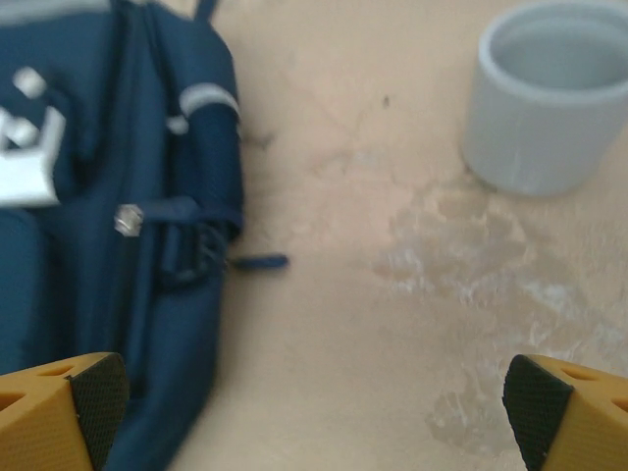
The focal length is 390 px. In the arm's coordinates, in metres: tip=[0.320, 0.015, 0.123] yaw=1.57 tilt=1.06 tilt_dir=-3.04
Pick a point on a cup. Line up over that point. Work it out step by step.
Cup: at (549, 109)
Going straight down, the gripper lands at: (355, 426)
Offset right in the picture ≈ 0.096 m
Offset up in the picture ≈ 0.113 m
Picture right, in the arm's axes = (cos(yaw), sin(yaw)) = (cos(1.57), sin(1.57)) = (0.001, 1.000)
Picture up, in the arm's axes = (-sin(yaw), cos(yaw)) = (-1.000, 0.001)
Move = offset right × picture right + offset up × picture up = 0.096 × (0.001, 1.000) + 0.113 × (-1.000, 0.001) = (-0.113, 0.096) m
Goal = tip + move = (0.320, 0.015) + (-0.113, 0.096) = (0.207, 0.111) m
Distance to move = √((-0.113)² + 0.096²) = 0.148 m
Already lined up (within 0.02 m)? 0.148 ≥ 0.02, so no
